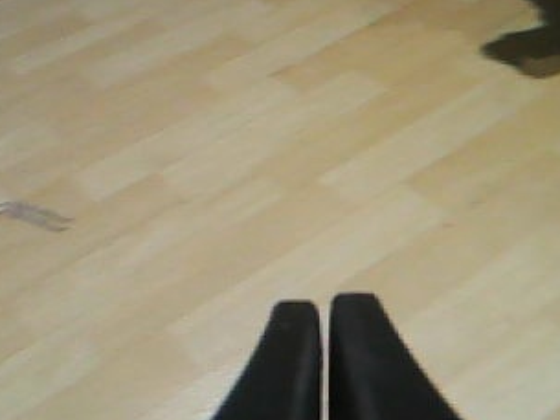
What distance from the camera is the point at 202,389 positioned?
1336 millimetres

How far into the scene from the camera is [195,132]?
6.106ft

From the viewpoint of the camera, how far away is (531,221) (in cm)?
149.4

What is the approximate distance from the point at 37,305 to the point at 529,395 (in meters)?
0.796

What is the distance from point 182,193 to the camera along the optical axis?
1709mm

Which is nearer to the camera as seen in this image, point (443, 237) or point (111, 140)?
point (443, 237)

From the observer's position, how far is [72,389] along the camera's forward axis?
4.517ft

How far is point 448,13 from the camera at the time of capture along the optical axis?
2075 millimetres

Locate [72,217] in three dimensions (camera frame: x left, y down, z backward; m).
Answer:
(0.383, 0.012, -1.709)

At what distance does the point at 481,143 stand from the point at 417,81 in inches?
10.39

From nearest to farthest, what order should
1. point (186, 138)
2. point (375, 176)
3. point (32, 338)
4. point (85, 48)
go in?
point (32, 338) < point (375, 176) < point (186, 138) < point (85, 48)

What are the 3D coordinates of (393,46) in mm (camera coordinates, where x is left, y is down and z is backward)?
(-255, -366, -2003)

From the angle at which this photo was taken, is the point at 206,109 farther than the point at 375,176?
Yes

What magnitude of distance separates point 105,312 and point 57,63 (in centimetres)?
90.6

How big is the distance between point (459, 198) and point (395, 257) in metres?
0.178

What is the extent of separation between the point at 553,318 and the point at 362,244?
0.337m

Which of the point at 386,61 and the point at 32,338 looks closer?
the point at 32,338

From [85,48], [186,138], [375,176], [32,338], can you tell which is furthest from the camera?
[85,48]

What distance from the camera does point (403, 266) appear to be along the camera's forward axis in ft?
4.804

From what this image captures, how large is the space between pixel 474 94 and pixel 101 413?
3.126 feet

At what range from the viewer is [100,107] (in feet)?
6.574

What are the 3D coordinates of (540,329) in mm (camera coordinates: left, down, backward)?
(-376, 172, -1318)

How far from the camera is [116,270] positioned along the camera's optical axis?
1.569m
